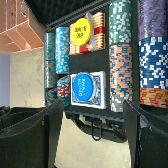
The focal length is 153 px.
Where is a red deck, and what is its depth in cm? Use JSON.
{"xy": [100, 31], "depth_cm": 26.7}
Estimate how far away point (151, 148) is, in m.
0.075
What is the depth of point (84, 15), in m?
0.299
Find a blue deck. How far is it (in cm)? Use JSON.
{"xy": [99, 89], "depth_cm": 27.2}
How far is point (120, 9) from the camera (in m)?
0.232
